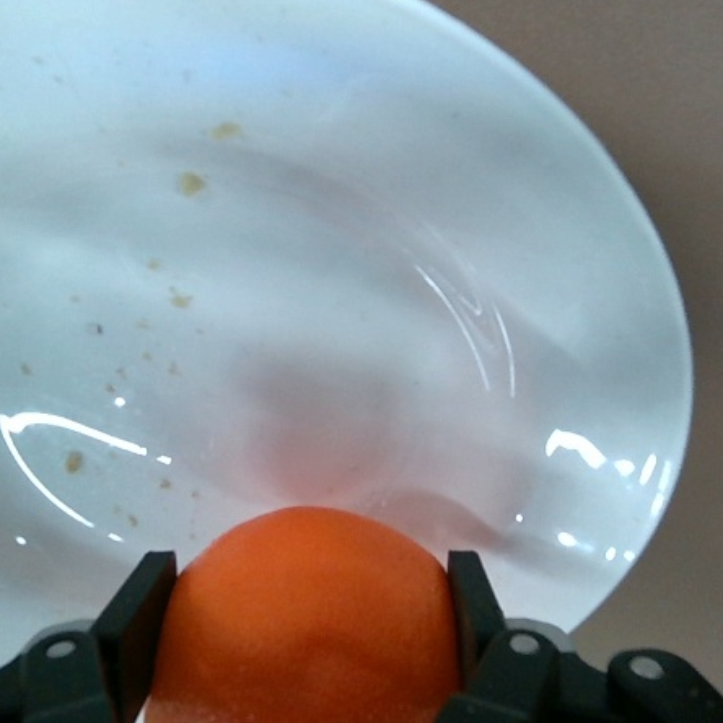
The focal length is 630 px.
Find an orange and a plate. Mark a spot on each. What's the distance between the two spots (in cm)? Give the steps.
Orange: at (315, 616), depth ≈ 12.3 cm
Plate: at (209, 238), depth ≈ 14.2 cm
Offset across the image ≈ 8.1 cm
Depth offset = 14.2 - 12.3 = 1.9 cm
Distance = √(offset across the image² + depth offset²) = √(8.1² + 1.9²) = 8.3 cm
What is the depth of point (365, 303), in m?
0.155
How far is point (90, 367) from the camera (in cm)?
16.2
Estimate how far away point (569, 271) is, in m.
0.133
